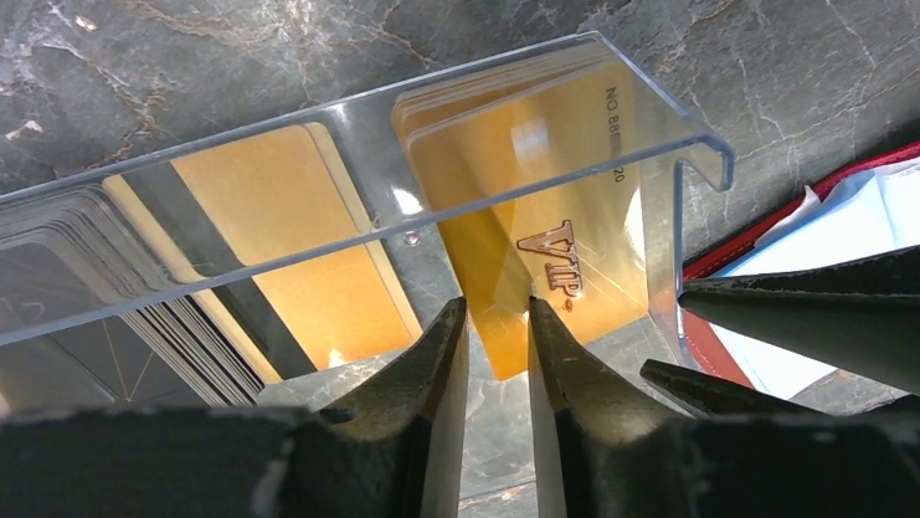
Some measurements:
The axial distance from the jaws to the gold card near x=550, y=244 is 0.9 cm.
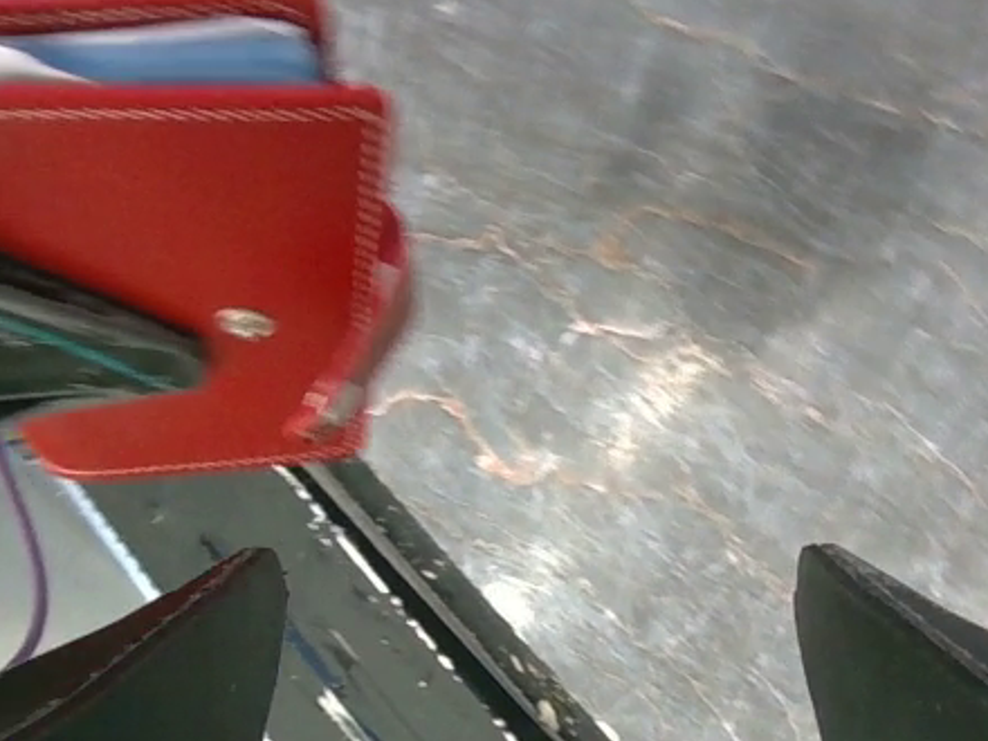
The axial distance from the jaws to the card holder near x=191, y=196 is 4.8 cm.
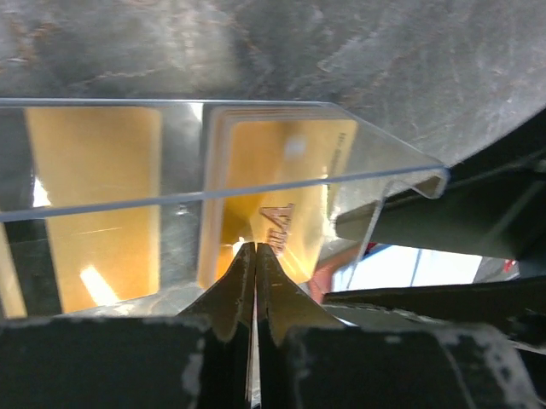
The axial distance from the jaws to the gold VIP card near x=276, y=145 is 3.1 cm.
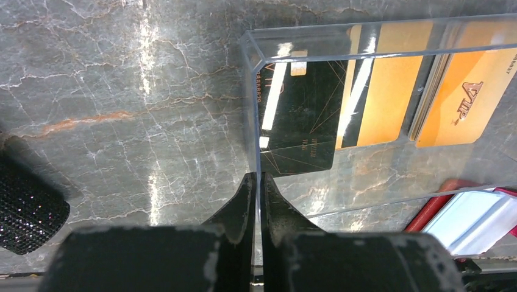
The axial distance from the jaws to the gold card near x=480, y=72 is 6.4 cm.
